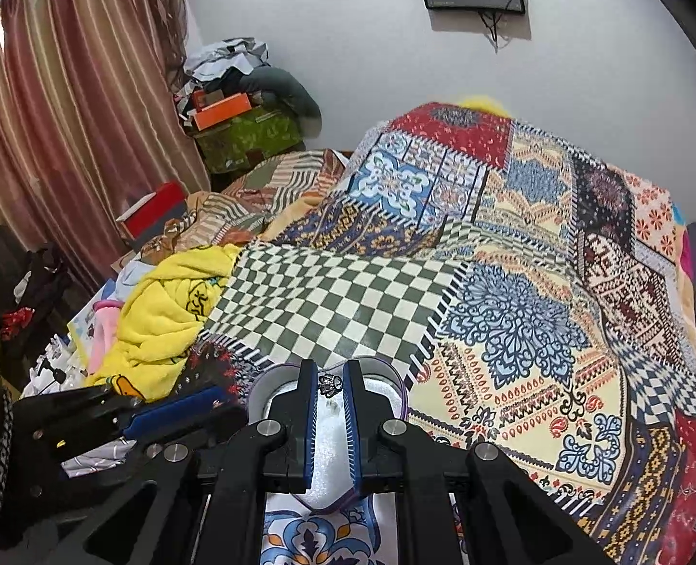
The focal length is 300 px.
(1) Is it more than 77 cm from the camera to point (229, 283)? (yes/no)
Solution: no
(2) Which is nearer to the camera, would you say: point (213, 362) or point (333, 86)?
Solution: point (213, 362)
(3) Is point (149, 184) more remote from the camera than point (219, 359)? (yes/no)
Solution: yes
(4) Between point (230, 421) and point (418, 311), which is nearer the lens?
Solution: point (230, 421)
(5) Find the real distance, not the image one, between point (418, 311) and point (219, 359). [centimeters] Digits only.
Solution: 17.1
